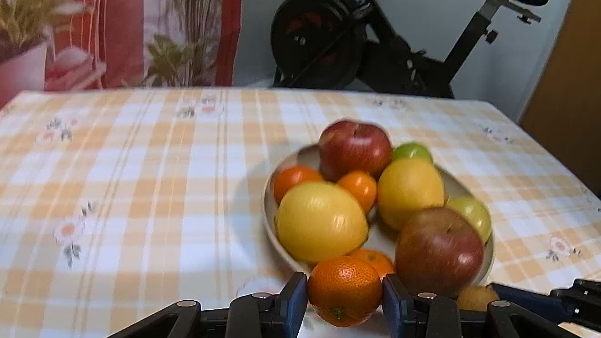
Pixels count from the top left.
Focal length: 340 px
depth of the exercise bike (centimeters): 128.3
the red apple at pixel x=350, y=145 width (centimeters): 6.0
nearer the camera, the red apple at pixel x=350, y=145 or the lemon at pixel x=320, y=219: lemon
